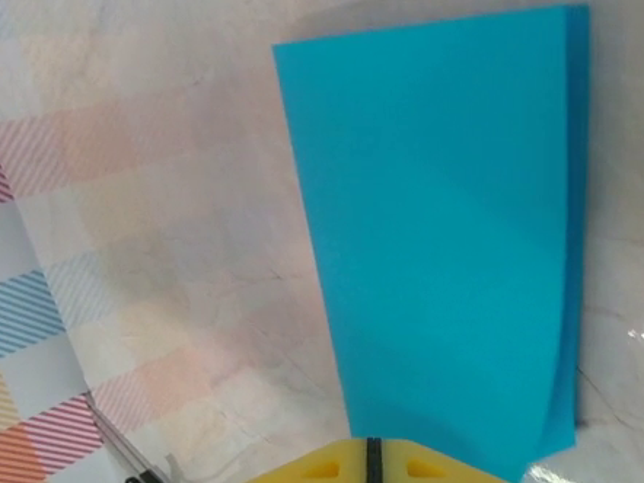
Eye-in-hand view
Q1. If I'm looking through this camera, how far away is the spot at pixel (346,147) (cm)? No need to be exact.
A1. 16

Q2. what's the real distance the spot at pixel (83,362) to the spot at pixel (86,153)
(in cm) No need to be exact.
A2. 38

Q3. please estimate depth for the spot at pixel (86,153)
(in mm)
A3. 371

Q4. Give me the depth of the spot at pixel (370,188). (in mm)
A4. 160

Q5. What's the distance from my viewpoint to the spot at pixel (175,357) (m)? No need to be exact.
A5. 0.38

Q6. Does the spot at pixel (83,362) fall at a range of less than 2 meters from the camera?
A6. yes

